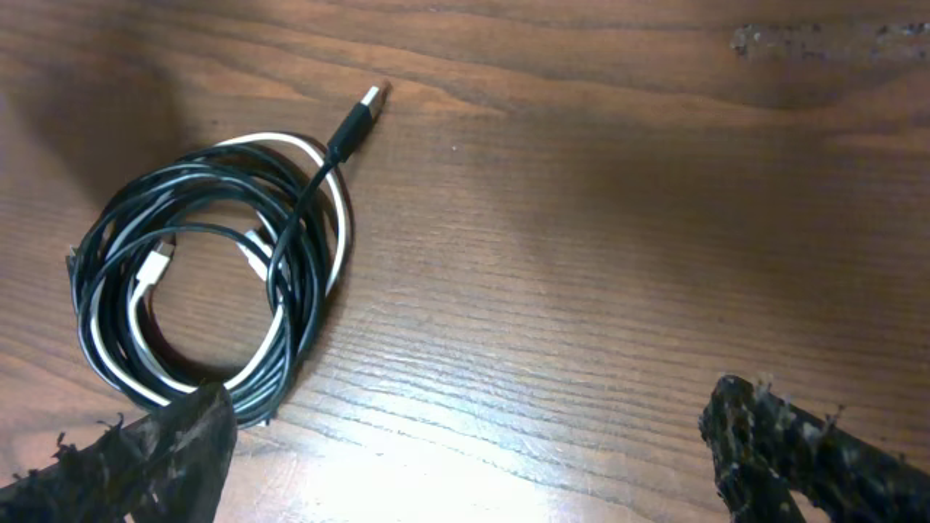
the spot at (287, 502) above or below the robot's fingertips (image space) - Below.
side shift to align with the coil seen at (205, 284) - 14 cm to the left.
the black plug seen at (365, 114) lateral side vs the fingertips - Left.
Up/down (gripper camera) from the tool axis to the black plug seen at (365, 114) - Up.
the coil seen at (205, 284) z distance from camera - 26 cm.
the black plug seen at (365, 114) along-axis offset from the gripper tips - 17 cm.
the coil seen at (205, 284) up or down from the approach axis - Down.
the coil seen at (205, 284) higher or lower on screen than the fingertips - Higher.
